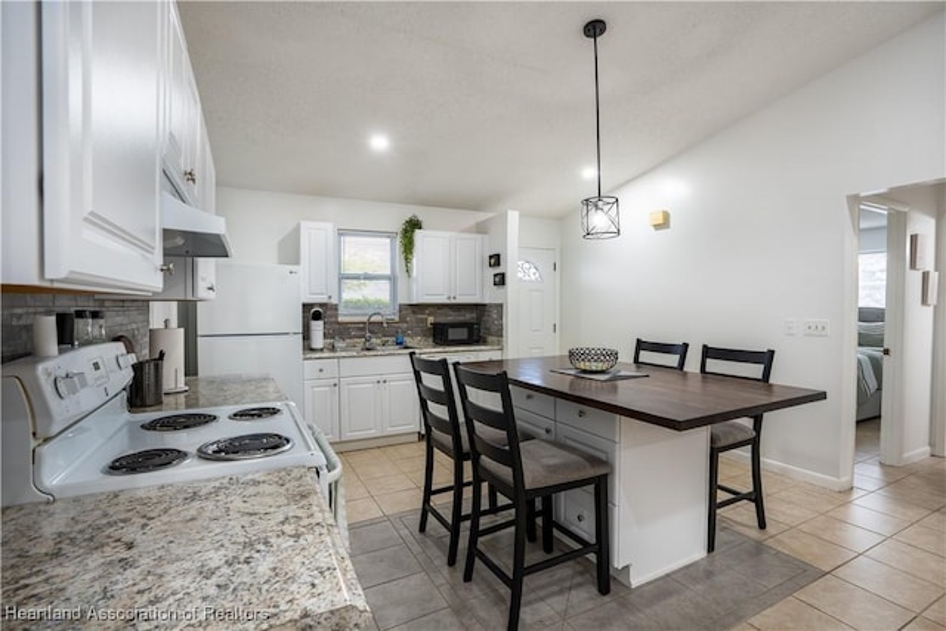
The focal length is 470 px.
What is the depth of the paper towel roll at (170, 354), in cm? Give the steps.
Opposite edges: (164, 321), (170, 394)
Actual span ~ 35.8 cm
Apparent span = sqrt((170 - 164)**2 + (394 - 321)**2) = 73 px
Depth = focal length * actual span / apparent span = 470 * 35.8 / 73 = 230.5 cm
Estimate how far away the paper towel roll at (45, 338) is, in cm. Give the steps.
Opposite edges: (44, 315), (46, 357)
Actual span ~ 9.9 cm
Apparent span = sqrt((46 - 44)**2 + (357 - 315)**2) = 42 px
Depth = focal length * actual span / apparent span = 470 * 9.9 / 42 = 110.8 cm
